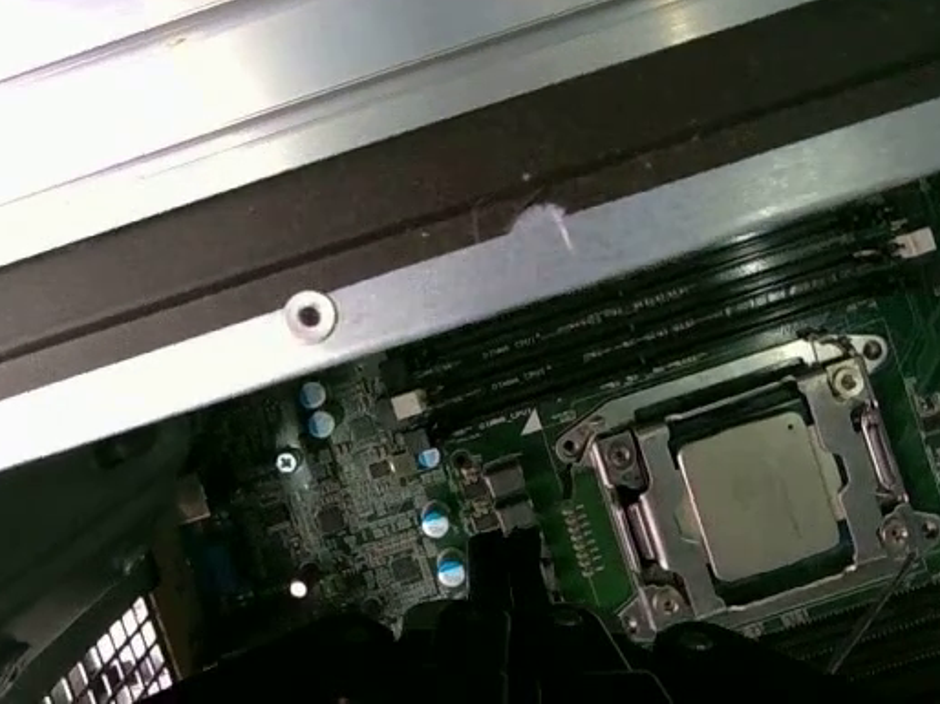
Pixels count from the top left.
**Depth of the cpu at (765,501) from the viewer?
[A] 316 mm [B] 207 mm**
[B] 207 mm

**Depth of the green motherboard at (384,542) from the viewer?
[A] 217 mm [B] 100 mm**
[A] 217 mm

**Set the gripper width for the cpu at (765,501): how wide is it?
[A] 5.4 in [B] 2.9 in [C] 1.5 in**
[C] 1.5 in

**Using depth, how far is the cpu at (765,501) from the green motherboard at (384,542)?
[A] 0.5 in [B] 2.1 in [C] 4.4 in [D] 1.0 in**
[C] 4.4 in

